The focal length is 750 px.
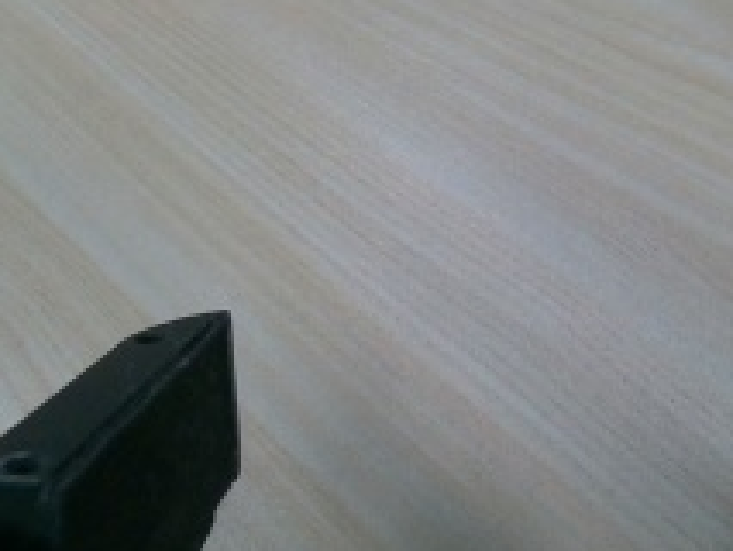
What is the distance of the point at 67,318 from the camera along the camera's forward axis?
0.519 feet

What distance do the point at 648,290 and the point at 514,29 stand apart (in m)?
0.07

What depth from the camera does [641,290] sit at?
13.5 cm

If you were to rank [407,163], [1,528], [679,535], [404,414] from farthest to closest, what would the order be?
[407,163] → [404,414] → [679,535] → [1,528]

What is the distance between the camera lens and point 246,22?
192 mm

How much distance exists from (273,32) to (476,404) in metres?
0.11

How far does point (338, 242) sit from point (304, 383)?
0.03 metres

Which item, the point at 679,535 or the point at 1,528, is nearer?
the point at 1,528

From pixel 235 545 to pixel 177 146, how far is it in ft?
0.29

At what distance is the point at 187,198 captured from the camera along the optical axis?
6.60 inches

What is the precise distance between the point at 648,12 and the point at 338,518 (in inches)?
5.15

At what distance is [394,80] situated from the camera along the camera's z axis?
17.3 centimetres

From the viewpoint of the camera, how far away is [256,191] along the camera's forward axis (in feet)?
0.54

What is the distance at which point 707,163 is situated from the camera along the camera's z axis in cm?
14.5

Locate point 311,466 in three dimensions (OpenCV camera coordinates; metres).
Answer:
(-0.009, 0.033, 0.132)

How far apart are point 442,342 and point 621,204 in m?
0.05

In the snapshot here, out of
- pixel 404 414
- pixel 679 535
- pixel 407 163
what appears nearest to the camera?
pixel 679 535

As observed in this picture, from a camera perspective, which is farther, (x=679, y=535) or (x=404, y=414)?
(x=404, y=414)

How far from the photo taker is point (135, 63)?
0.19m

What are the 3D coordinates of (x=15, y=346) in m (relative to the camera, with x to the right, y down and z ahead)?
(-0.067, 0.014, 0.157)

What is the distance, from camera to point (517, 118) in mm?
160

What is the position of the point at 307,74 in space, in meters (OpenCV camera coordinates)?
(-0.013, -0.047, 0.179)

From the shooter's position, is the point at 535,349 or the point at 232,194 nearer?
the point at 535,349
